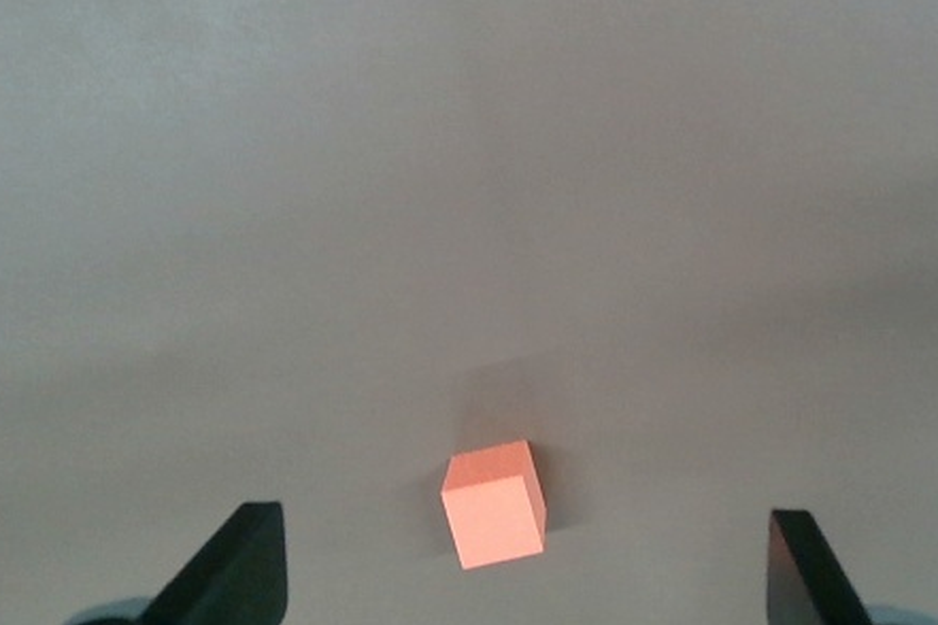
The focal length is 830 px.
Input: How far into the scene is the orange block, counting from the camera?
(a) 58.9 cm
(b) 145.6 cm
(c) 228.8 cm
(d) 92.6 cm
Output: (a) 58.9 cm
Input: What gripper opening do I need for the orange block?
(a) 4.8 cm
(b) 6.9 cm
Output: (b) 6.9 cm
